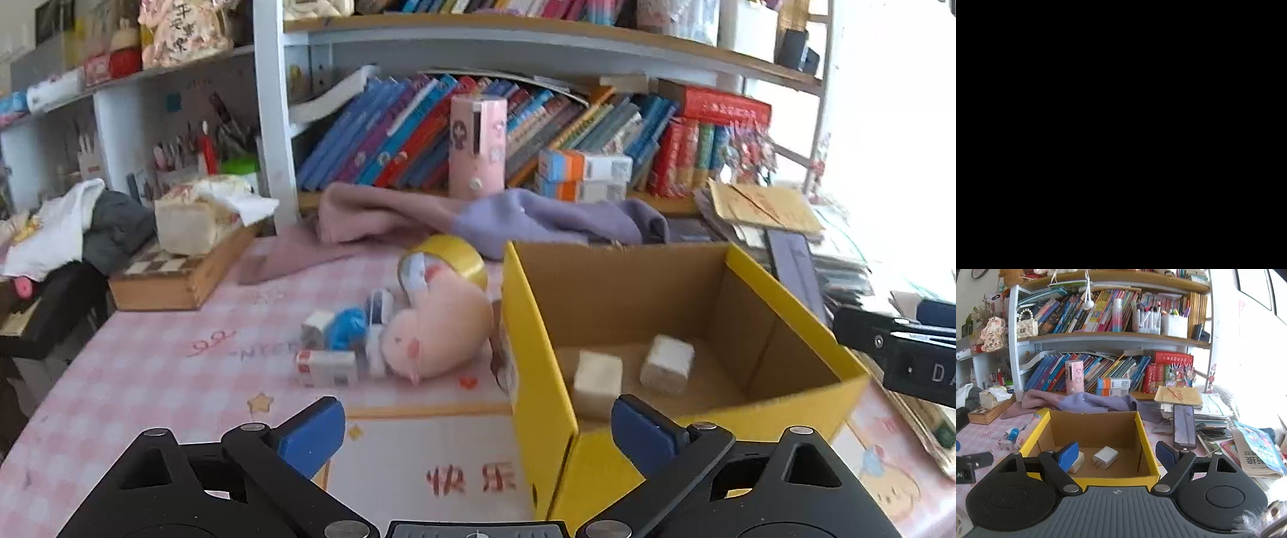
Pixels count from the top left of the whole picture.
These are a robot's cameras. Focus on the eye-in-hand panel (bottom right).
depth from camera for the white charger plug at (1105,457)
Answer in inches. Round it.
14 in
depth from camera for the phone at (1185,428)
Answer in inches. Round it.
18 in
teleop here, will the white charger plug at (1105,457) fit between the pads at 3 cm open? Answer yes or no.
no
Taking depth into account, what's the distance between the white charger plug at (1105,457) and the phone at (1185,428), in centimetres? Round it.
26 cm
